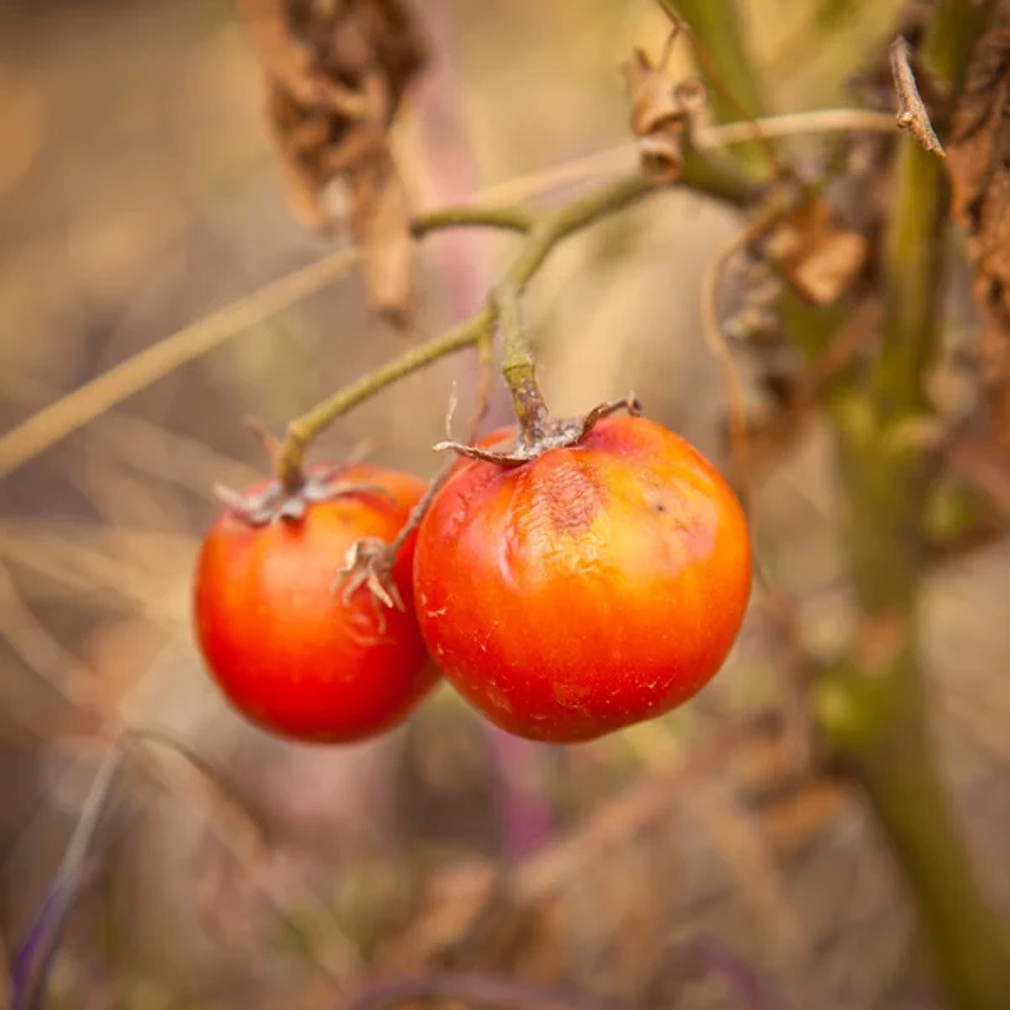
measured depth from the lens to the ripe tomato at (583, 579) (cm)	22.8
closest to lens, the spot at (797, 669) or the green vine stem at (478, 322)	green vine stem at (478, 322)
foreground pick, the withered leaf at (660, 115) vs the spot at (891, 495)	withered leaf at (660, 115)
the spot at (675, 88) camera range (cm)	27.2
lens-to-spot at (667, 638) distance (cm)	23.1
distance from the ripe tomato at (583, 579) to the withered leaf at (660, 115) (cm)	8.5
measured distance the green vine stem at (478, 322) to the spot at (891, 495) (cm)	11.8
